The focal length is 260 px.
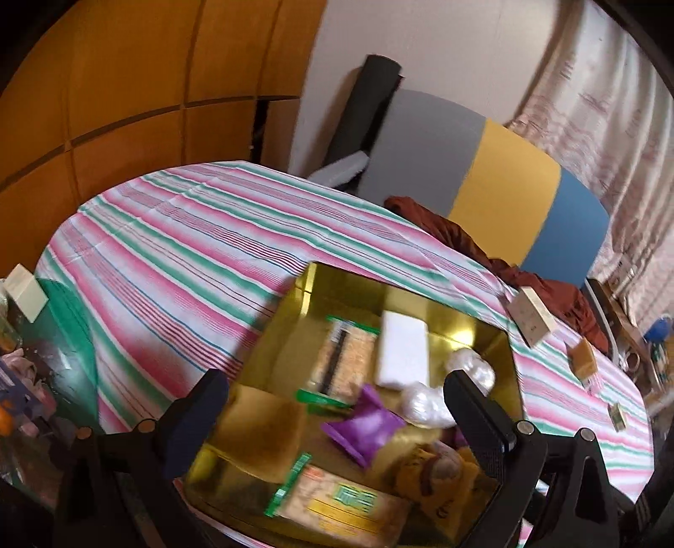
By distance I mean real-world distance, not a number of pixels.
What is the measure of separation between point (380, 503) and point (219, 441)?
0.422 feet

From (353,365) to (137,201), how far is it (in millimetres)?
531

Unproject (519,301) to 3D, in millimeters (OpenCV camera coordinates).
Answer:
(329, 12, 376)

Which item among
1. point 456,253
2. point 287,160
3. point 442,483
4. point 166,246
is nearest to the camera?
point 442,483

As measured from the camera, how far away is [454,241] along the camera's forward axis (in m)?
0.580

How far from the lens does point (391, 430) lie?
0.191 meters

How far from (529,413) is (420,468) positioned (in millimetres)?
237

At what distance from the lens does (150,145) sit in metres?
0.500

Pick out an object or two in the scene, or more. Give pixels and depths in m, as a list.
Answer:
- purple packet (365, 428): 0.186 m
- green-edged cracker packet (348, 356): 0.254 m
- shiny gold tray (497, 337): 0.289 m
- cream box (532, 318): 0.349 m
- white flat box (403, 352): 0.271 m

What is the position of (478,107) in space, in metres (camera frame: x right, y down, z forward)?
(0.647, -0.842, 0.804)

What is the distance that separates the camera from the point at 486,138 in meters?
0.728

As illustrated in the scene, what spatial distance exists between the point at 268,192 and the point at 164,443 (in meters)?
0.528

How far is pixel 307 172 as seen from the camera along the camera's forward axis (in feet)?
4.465

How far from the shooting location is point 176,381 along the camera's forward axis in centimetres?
20.8

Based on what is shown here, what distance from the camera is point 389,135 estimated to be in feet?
2.815

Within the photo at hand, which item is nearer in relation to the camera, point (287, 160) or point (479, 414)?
point (479, 414)

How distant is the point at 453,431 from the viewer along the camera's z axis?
230mm
